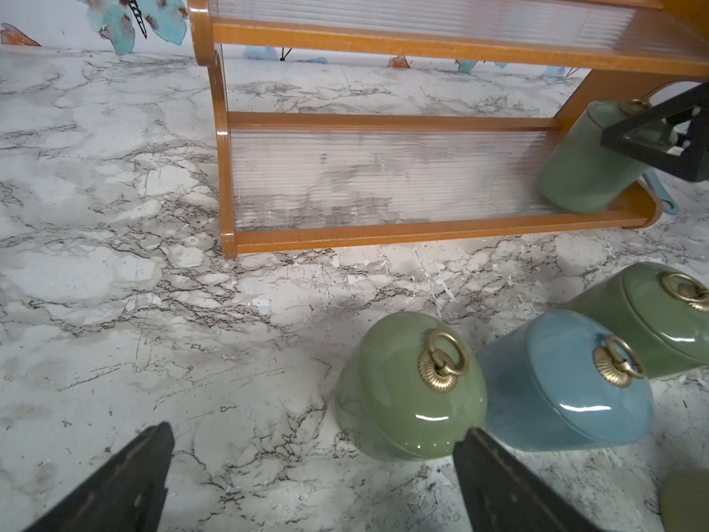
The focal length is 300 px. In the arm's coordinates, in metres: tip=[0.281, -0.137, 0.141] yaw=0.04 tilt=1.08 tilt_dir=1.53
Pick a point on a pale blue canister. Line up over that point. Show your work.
Pale blue canister: pixel (568, 389)
Going straight down, the gripper lands at: (282, 466)
Error right in the picture ~ 0.155 m
Error up in the picture ~ 0.031 m
Picture right, in the arm's axes = (cos(yaw), sin(yaw)) = (cos(0.04), sin(0.04)) = (0.999, 0.040)
Picture up, in the arm's axes = (-sin(yaw), cos(yaw)) = (-0.040, 0.999)
Move = error right * picture right + error up * picture up = 0.155 * (0.999, 0.040) + 0.031 * (-0.040, 0.999) = (0.154, 0.037) m
Target = tip + move = (0.281, -0.137) + (0.154, 0.037) = (0.435, -0.100) m
Length of the move = sqrt(0.154**2 + 0.037**2) = 0.158 m
Lined up already (within 0.02 m)? 0.158 >= 0.02, so no
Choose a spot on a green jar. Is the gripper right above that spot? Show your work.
Green jar: pixel (410, 394)
Going straight down, the gripper lands at: (282, 466)
Error right in the picture ~ 0.058 m
Error up in the picture ~ 0.025 m
Picture right, in the arm's axes = (cos(yaw), sin(yaw)) = (cos(0.04), sin(0.04)) = (0.999, 0.040)
Picture up, in the arm's axes = (-sin(yaw), cos(yaw)) = (-0.040, 0.999)
Move = error right * picture right + error up * picture up = 0.058 * (0.999, 0.040) + 0.025 * (-0.040, 0.999) = (0.057, 0.027) m
Target = tip + move = (0.281, -0.137) + (0.057, 0.027) = (0.338, -0.110) m
Length of the move = sqrt(0.057**2 + 0.027**2) = 0.063 m
Lined up (within 0.02 m)? 0.063 >= 0.02, so no
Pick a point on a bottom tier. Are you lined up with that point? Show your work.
Bottom tier: pixel (326, 188)
Going straight down, the gripper lands at: (282, 466)
Error right in the picture ~ 0.037 m
Error up in the picture ~ 0.247 m
Picture right, in the arm's axes = (cos(yaw), sin(yaw)) = (cos(0.04), sin(0.04)) = (0.999, 0.040)
Picture up, in the arm's axes = (-sin(yaw), cos(yaw)) = (-0.040, 0.999)
Move = error right * picture right + error up * picture up = 0.037 * (0.999, 0.040) + 0.247 * (-0.040, 0.999) = (0.027, 0.248) m
Target = tip + move = (0.281, -0.137) + (0.027, 0.248) = (0.308, 0.111) m
Length of the move = sqrt(0.027**2 + 0.248**2) = 0.249 m
Lined up (within 0.02 m)? 0.249 >= 0.02, so no
